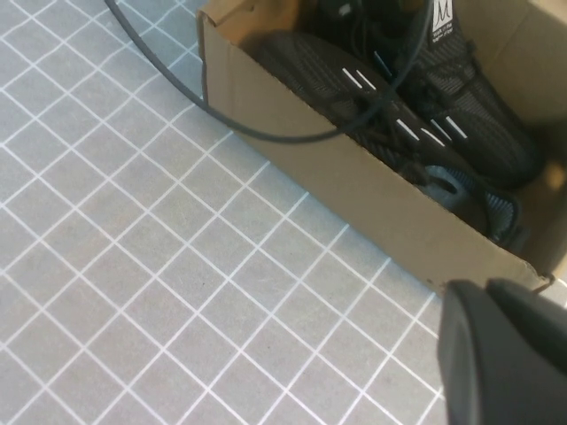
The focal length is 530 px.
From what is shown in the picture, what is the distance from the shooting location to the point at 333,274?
18.53 inches

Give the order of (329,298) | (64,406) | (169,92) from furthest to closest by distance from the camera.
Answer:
1. (169,92)
2. (329,298)
3. (64,406)

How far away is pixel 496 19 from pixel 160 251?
0.36 metres

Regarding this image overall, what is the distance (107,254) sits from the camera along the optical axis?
1.509ft

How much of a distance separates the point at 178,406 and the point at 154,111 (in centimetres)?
27.6

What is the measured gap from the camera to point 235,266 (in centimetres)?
46.6

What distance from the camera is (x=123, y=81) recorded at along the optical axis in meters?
0.53

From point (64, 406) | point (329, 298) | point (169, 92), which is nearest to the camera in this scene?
point (64, 406)

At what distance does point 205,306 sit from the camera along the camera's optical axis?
1.473 ft

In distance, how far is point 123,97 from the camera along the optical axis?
0.52m

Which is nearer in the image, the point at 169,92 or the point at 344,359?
the point at 344,359

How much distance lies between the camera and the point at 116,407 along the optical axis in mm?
412

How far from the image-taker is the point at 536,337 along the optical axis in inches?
3.04

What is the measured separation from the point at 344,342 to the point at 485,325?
1.231ft

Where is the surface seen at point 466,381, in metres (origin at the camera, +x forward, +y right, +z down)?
(0.099, 0.035, 0.030)

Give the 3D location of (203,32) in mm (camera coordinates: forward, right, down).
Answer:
(428, -58, -149)

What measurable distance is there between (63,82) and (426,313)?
0.41 m

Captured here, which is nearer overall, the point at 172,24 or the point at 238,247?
the point at 238,247

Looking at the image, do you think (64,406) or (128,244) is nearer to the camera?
(64,406)

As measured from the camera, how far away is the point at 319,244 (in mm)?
481

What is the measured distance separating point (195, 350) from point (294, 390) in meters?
0.09

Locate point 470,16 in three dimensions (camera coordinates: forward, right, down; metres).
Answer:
(0.485, 0.176, -0.182)

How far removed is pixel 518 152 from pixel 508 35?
0.340 feet
